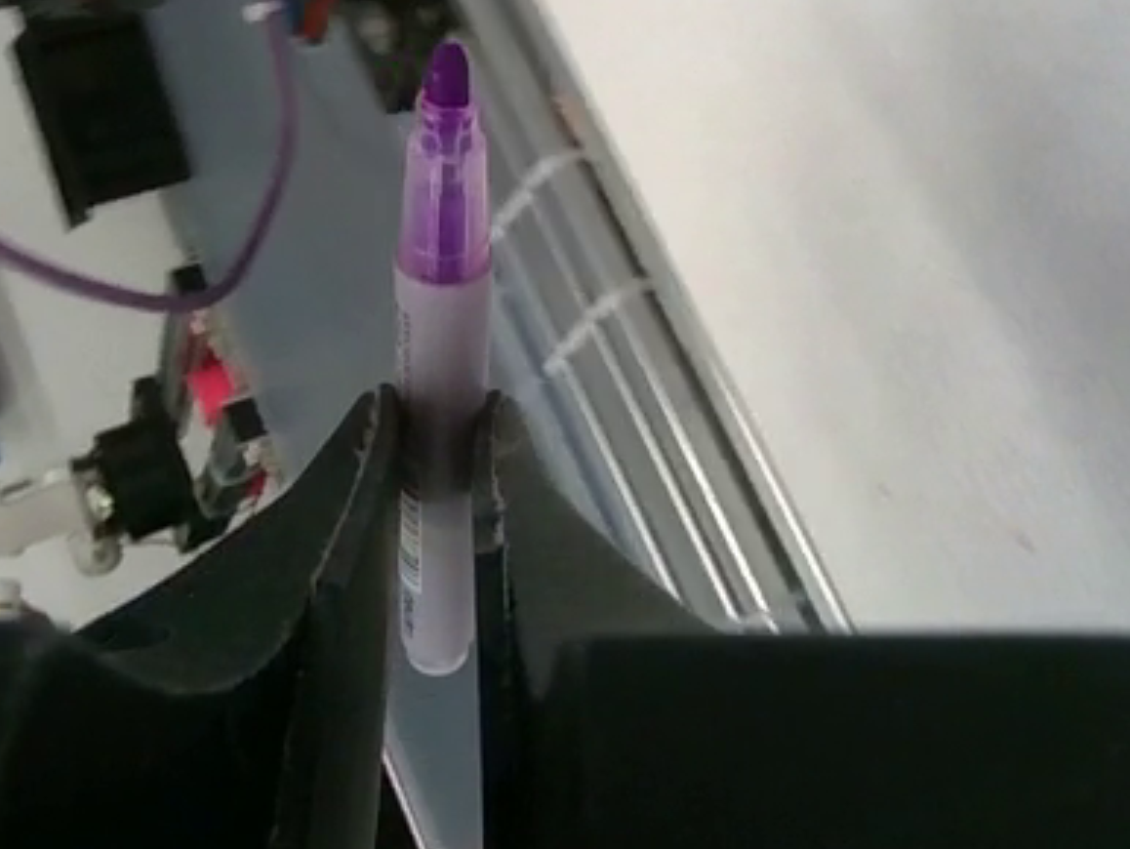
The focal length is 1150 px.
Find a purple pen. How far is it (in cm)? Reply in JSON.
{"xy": [443, 259], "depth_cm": 12.2}
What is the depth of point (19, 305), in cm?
235.8
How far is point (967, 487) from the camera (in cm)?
24.1
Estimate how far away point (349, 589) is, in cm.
8.9
